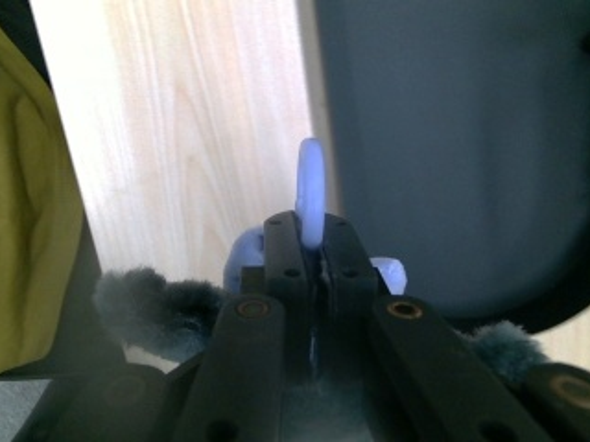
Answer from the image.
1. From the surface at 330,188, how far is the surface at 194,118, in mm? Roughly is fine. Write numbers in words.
eighty-seven millimetres
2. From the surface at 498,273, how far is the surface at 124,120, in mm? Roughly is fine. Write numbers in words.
two hundred thirty-six millimetres
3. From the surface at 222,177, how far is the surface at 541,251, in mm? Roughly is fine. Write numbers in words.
one hundred ninety millimetres
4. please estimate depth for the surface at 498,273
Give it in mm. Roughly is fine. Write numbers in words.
two hundred forty-five millimetres
